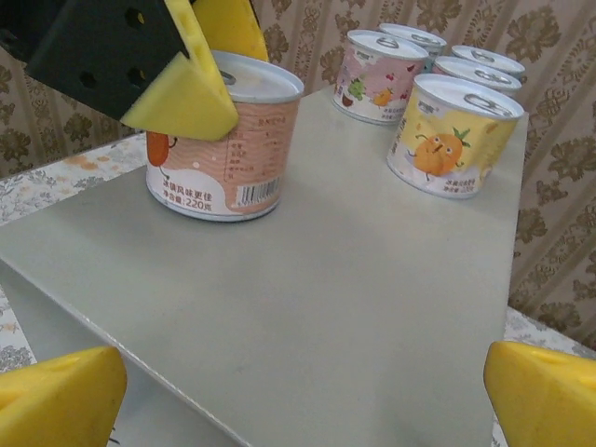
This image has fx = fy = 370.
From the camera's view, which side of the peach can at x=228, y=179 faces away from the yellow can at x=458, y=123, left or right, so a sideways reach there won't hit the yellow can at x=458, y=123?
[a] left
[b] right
[a]
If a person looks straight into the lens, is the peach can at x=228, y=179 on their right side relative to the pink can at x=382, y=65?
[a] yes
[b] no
[a]
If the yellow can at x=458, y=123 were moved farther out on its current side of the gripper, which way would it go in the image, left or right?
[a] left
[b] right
[b]
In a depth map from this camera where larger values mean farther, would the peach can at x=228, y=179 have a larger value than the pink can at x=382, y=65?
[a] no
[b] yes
[a]
